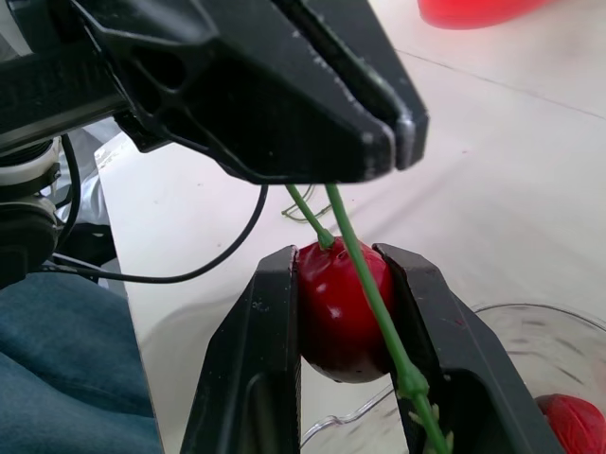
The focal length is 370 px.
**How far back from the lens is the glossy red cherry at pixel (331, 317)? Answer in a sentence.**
The range from the camera to the glossy red cherry at pixel (331, 317) is 0.07 metres.

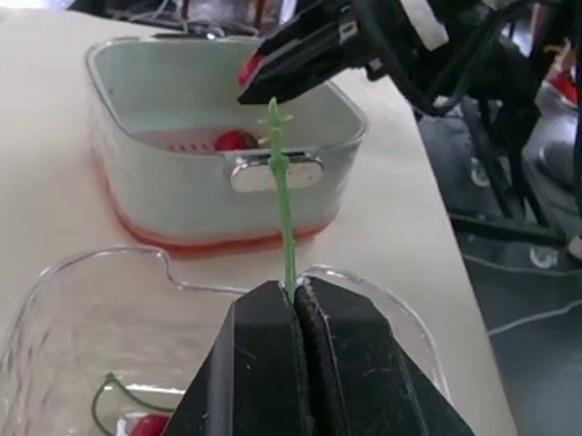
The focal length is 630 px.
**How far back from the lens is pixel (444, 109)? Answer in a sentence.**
The range from the camera to pixel (444, 109) is 0.33 metres.

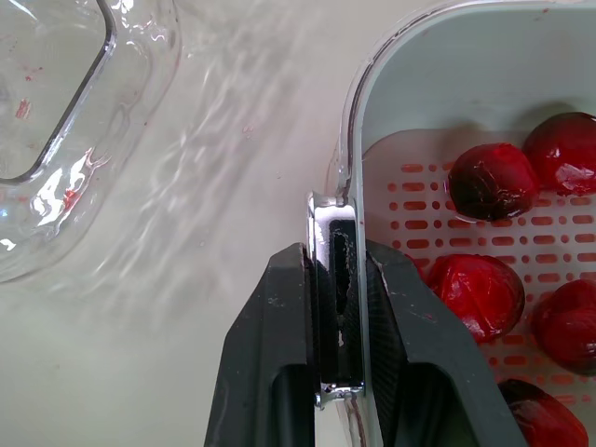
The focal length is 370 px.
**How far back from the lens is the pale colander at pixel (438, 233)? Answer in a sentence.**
The range from the camera to the pale colander at pixel (438, 233) is 0.14 metres.

